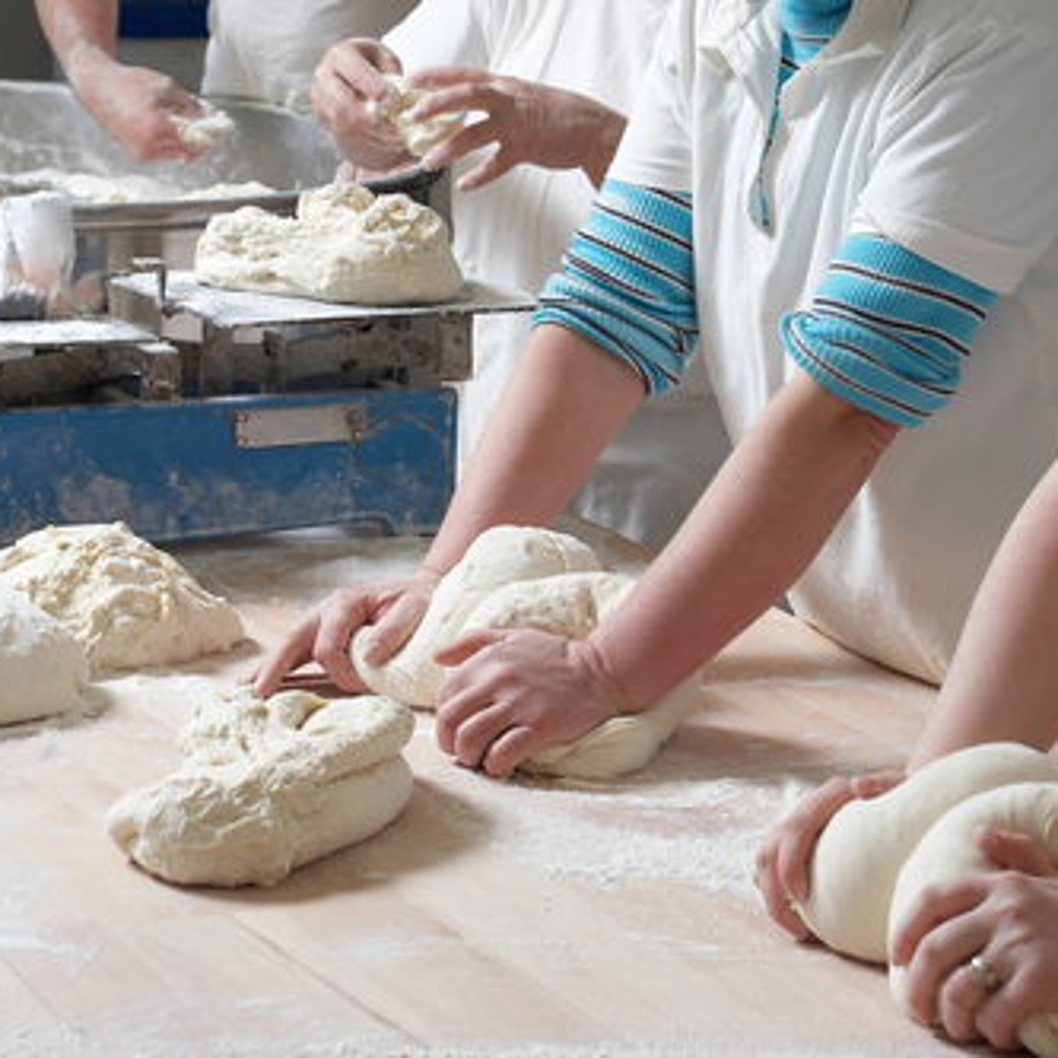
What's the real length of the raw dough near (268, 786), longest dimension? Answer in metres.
0.24
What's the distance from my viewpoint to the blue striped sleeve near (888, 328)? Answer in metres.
2.12
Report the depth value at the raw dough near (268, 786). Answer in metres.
1.91
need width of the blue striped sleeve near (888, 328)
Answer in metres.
0.14
